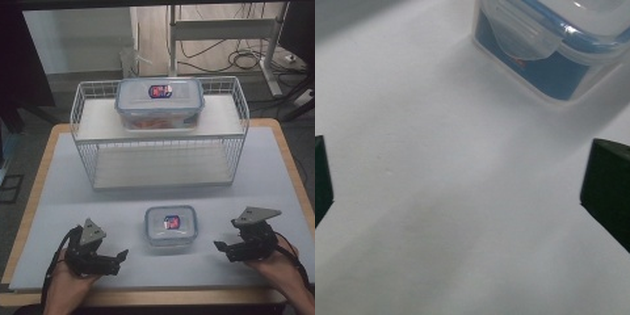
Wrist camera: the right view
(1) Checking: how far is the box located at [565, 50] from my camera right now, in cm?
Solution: Approx. 13.6 centimetres.
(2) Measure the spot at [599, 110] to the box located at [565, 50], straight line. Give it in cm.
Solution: Approx. 5.6 centimetres.
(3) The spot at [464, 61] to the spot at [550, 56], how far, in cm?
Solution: Approx. 5.6 centimetres.
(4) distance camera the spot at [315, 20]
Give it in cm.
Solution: Approx. 18.5 centimetres.
